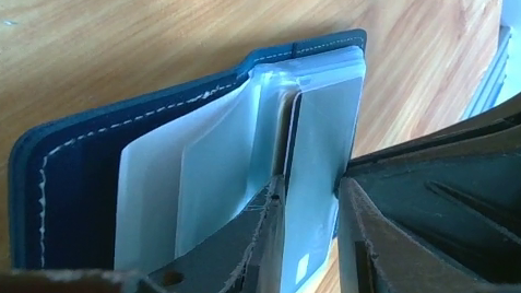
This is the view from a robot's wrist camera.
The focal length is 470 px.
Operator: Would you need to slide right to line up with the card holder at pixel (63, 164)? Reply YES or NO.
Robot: NO
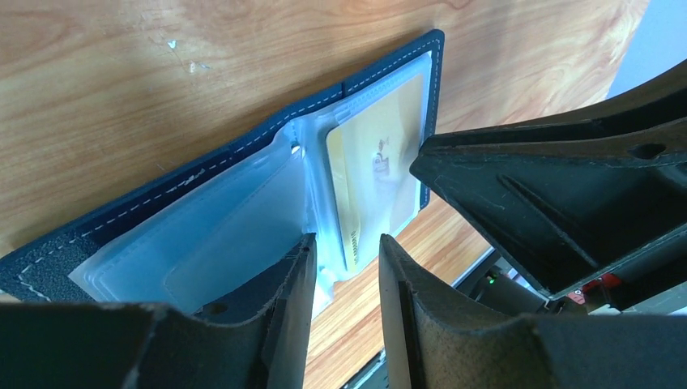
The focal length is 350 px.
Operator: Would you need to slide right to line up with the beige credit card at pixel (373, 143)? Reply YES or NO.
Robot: YES
